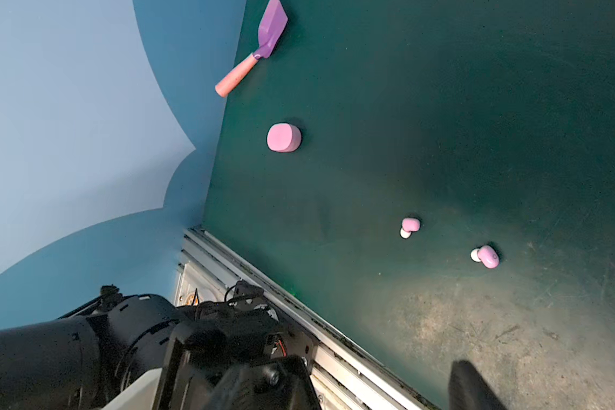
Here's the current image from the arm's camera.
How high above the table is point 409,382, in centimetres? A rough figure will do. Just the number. 0
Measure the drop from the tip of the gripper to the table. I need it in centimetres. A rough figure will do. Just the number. 32
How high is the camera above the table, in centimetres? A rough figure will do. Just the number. 40
